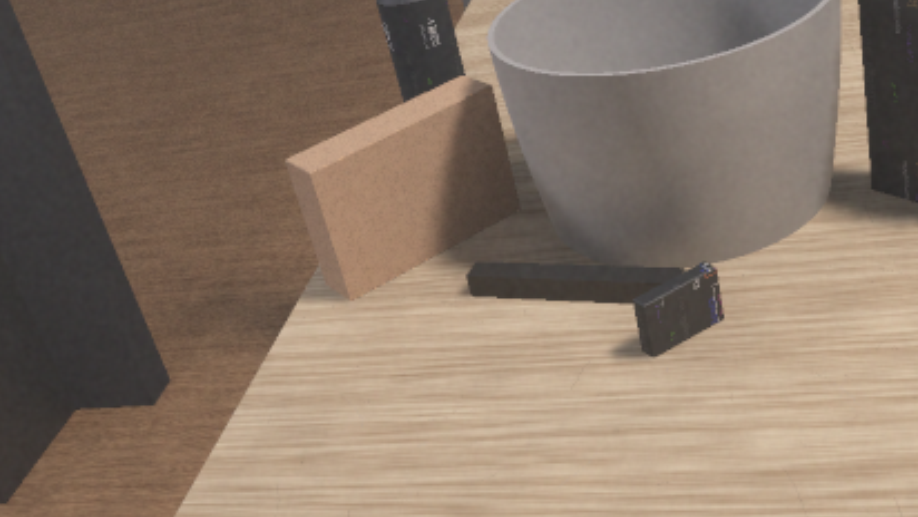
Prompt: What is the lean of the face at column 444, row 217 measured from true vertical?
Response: 0°

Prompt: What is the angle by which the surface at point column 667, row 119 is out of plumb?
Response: 4°

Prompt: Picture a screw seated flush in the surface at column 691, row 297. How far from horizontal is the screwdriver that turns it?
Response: 1°

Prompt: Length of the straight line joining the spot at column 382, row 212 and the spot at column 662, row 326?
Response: 22.1 cm

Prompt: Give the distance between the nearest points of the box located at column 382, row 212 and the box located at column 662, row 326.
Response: 20.2 cm

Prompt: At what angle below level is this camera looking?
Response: 29°

